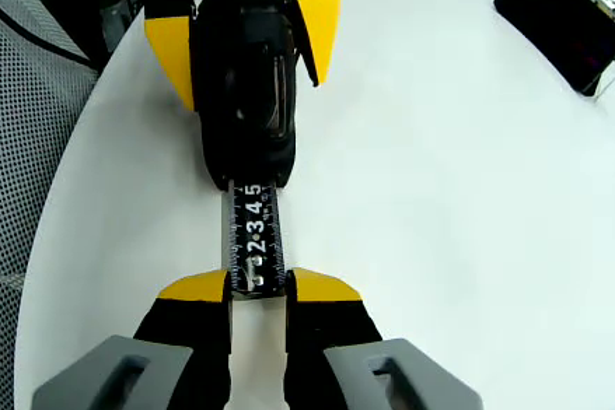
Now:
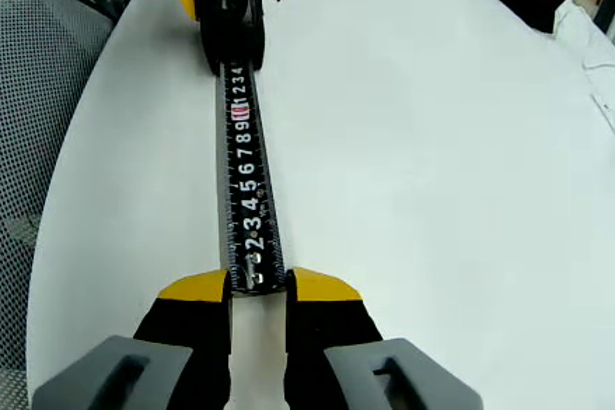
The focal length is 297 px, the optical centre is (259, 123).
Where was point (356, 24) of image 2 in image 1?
[402, 105]
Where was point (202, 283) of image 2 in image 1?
on the gripper
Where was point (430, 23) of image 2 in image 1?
[483, 99]
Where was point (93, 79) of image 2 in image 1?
[65, 161]
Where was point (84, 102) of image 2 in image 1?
[54, 197]
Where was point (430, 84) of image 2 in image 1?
[485, 201]
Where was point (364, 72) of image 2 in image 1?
[413, 187]
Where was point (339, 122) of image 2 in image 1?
[378, 272]
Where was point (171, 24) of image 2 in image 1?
[165, 87]
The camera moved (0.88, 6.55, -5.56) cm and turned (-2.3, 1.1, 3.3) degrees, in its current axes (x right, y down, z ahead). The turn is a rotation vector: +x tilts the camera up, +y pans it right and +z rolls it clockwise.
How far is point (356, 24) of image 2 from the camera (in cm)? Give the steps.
Match in image 1: (402, 105)
Lens distortion: too large to triangulate
Estimated depth ≈ 25.6 cm
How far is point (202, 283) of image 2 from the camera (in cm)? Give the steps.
Match in image 1: it moves with the camera, so can't triangulate
Estimated depth ≈ 8.7 cm
